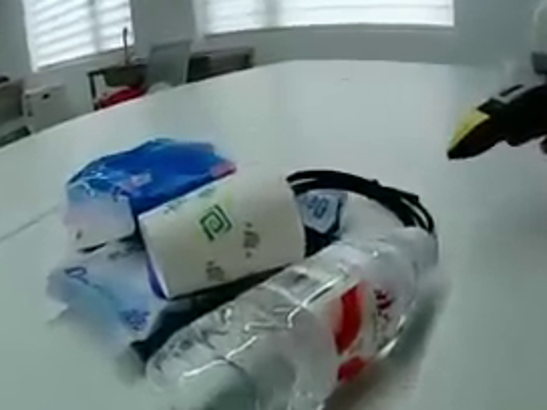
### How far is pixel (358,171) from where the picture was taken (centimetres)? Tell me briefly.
About 47.1 cm.

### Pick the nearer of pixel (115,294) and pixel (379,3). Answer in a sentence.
I'd say pixel (115,294).

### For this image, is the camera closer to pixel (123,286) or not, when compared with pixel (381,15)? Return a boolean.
true

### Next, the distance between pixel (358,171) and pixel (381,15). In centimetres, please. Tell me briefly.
Estimated: 206.4 cm.

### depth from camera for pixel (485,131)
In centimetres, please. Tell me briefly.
28.2 cm from the camera.

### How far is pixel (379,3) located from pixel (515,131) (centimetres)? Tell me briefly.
Best guess: 218.8 cm.

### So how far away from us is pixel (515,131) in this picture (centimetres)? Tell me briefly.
29.8 cm.

